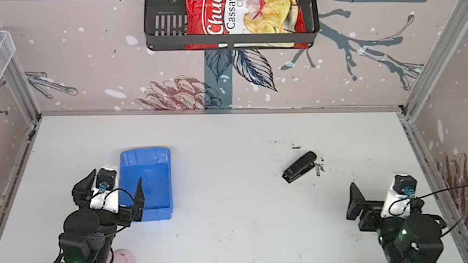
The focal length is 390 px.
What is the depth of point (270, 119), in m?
1.252
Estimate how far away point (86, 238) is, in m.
0.627
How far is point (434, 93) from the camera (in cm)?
118.5
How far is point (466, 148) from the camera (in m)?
1.052
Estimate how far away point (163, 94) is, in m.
1.233
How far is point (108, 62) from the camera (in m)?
1.134
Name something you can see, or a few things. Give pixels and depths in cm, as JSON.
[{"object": "black stapler", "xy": [305, 164], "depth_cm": 106.0}, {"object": "red cassava chips bag", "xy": [228, 8], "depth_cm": 89.3}]
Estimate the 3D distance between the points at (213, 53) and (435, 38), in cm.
60.5
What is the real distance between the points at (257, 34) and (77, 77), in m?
0.569
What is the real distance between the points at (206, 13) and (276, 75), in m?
0.377
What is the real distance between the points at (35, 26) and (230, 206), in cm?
70.4
